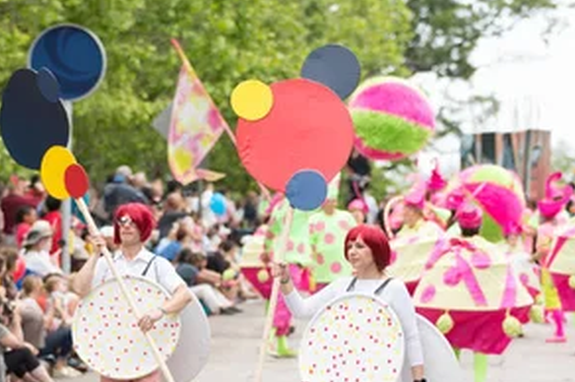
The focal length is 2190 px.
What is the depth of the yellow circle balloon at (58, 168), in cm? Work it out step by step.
Edge pixels: (57, 145), (57, 199)
Real size ≈ 29.7 cm
Size in pixels = 199 - 145 = 54 px
Distance from the camera = focal length * real size / size in pixels = 2190 * 29.7 / 54 = 1204.5 cm
